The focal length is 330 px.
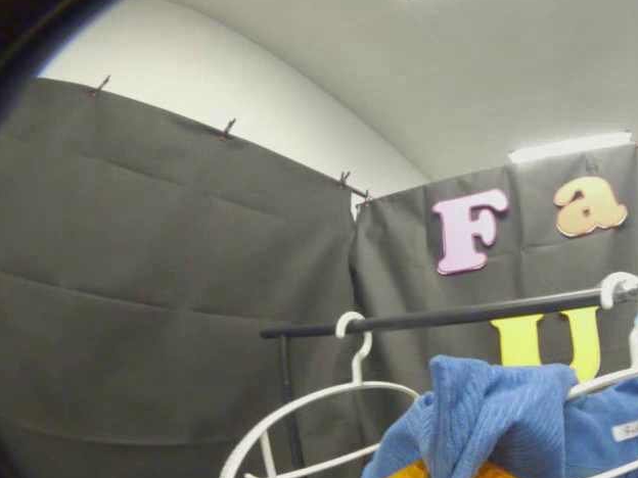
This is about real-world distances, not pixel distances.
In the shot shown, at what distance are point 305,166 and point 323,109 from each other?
89.5 centimetres

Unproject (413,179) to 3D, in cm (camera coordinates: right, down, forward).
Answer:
(77.8, -59.7, 269.0)

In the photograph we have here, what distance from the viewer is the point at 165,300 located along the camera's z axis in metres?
0.827

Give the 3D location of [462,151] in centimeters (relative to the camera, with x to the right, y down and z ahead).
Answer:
(120.4, -92.7, 262.7)

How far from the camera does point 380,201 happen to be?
1425mm

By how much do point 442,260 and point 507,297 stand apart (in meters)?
0.284

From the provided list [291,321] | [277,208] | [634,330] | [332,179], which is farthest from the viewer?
[332,179]

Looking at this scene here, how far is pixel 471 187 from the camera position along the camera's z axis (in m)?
1.143

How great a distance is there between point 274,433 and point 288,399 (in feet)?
1.718

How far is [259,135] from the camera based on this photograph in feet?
5.128

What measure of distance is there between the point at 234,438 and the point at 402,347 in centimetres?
63.3

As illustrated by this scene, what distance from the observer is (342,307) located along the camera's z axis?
1186mm

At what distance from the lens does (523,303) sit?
246 mm

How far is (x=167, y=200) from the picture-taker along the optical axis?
0.958 meters

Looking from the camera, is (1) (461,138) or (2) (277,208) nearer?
(2) (277,208)

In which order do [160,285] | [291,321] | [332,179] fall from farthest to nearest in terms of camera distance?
[332,179], [291,321], [160,285]

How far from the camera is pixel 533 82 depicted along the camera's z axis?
1.678 meters

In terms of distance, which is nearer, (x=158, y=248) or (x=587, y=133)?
(x=158, y=248)

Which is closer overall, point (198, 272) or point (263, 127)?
point (198, 272)

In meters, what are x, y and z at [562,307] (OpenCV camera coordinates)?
(0.209, 0.065, 0.219)

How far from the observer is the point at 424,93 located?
212.3 cm

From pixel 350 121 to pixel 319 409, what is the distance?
6.802 ft

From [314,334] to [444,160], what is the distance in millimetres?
2823
